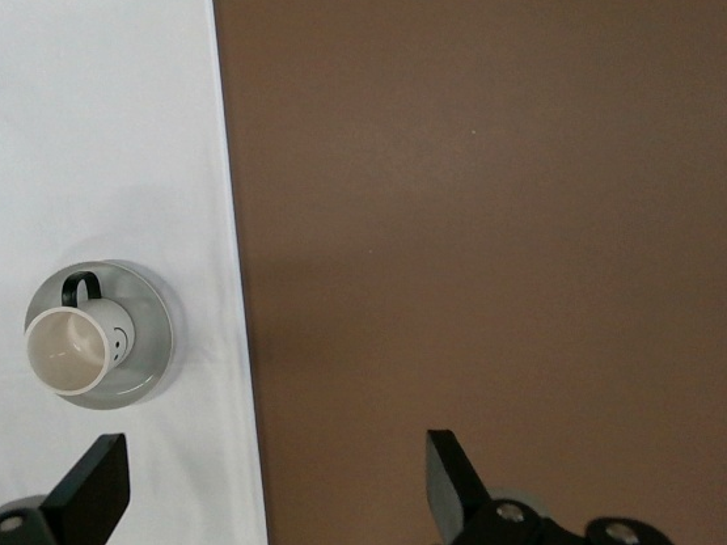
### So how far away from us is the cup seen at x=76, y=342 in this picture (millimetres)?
That's 584 mm.

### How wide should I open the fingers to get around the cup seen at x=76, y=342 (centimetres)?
It's about 11.1 cm across.

